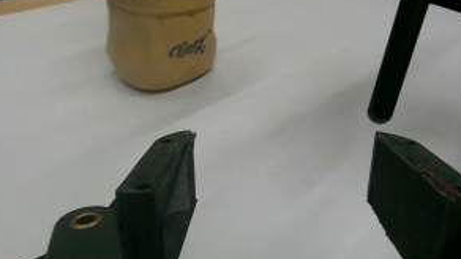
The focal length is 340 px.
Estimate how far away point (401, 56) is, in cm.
14.8
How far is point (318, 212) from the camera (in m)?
0.189
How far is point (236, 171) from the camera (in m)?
0.207
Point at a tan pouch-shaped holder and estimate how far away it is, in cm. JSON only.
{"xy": [161, 40], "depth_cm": 23.3}
